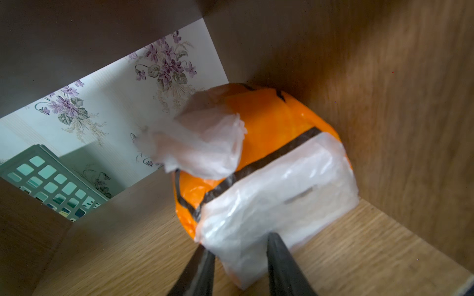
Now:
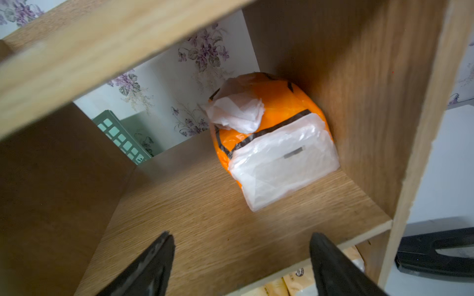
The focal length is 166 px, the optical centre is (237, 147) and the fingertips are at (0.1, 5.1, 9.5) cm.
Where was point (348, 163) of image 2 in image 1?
[377, 190]
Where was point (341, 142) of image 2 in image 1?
[365, 161]
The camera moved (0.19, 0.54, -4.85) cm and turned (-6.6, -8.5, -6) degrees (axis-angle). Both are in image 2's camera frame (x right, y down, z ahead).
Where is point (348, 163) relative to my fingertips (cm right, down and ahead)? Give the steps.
Same point in image 1: (377, 190)
Lens distortion: small
Corrected for the turn = (377, 190) rotated by (6.6, 8.5, 6) degrees = (415, 192)
Parallax in x = 415 − 348 = 67 px
Pixels from centre = 415 − 237 = 178 px
Depth = (focal length × move right − pixels from centre × move ahead) / parallax = (166 × 0.19 − 178 × (-4.85)) / 67 = (31.54 − (-863.3)) / 67 = 894.84 / 67 = 13.4 cm
Right of the camera = (x − centre x) × depth / focal length = (348 − 237) × 13.4 / 166 = 9.0 cm
Down from the camera = (y − centre y) × depth / focal length = (163 − 147) × 13.4 / 166 = 1.3 cm
Offset = (right, down, depth) − fingertips = (9.0, 1.3, 13.4) − (0.1, 5.1, 9.5) = (8.9, -3.8, 3.9) cm
Would the fingertips close on that exact spot? no
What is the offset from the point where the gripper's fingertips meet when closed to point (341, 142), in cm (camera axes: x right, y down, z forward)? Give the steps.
Same point in image 1: (365, 161)
Lens distortion: small
Corrected for the turn = (365, 161) rotated by (6.6, 8.5, 6) degrees = (407, 159)
Parallax in x = 407 − 341 = 66 px
Pixels from centre = 407 − 237 = 170 px
Depth = (focal length × move right − pixels from centre × move ahead) / parallax = (166 × 0.19 − 170 × (-4.85)) / 66 = (31.54 − (-824.5)) / 66 = 856.04 / 66 = 13.0 cm
Right of the camera = (x − centre x) × depth / focal length = (341 − 237) × 13.0 / 166 = 8.1 cm
Down from the camera = (y − centre y) × depth / focal length = (142 − 147) × 13.0 / 166 = -0.4 cm
Offset = (right, down, depth) − fingertips = (8.1, -0.4, 13.0) − (0.1, 5.1, 9.5) = (8.0, -5.5, 3.5) cm
Would the fingertips close on that exact spot? no
